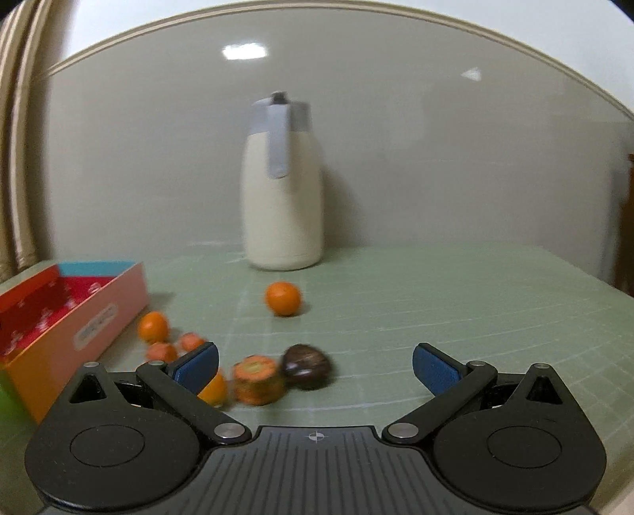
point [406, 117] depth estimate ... 521mm
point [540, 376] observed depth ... 69mm
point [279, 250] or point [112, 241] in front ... Point [279, 250]
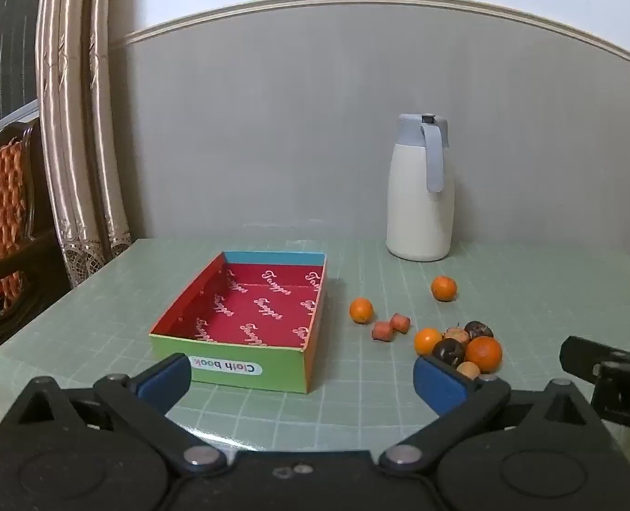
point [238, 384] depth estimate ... 325mm
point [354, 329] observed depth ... 426mm
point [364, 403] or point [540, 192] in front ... Point [364, 403]
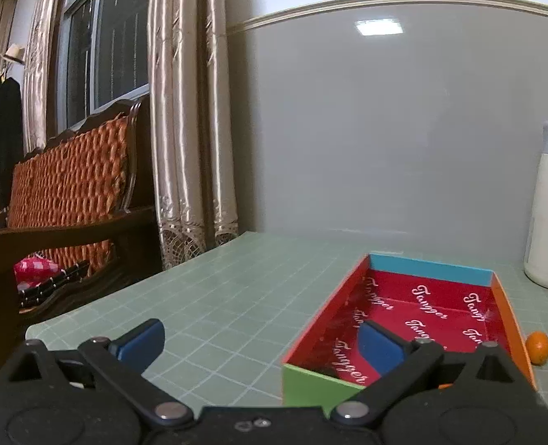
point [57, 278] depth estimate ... 656mm
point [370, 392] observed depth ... 64mm
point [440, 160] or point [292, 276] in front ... Point [292, 276]
